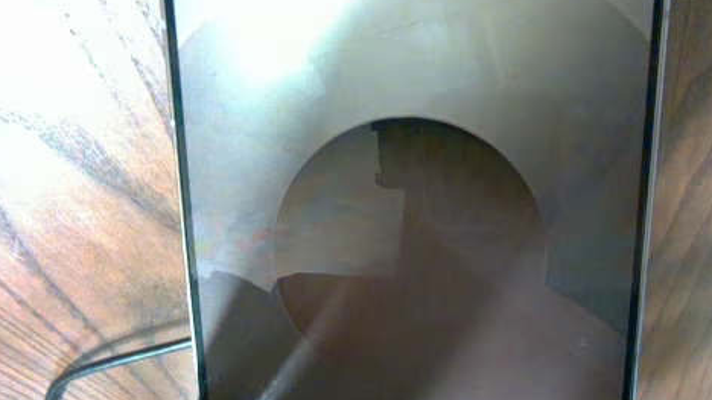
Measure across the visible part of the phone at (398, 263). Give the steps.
Physical span ≈ 7.4 cm
Edges: (187, 263), (644, 263)
Span in the image = 644 - 187 = 457 px
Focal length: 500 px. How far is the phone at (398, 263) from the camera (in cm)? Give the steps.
Distance = focal length × physical span / span in the image = 500 × 7.4 / 457 = 8.1 cm
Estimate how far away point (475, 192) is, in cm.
7.6
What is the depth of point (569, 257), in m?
0.079
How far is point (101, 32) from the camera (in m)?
0.135
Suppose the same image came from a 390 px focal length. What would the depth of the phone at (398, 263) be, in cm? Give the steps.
Distance = focal length × physical span / span in the image = 390 × 7.4 / 457 = 6.3 cm
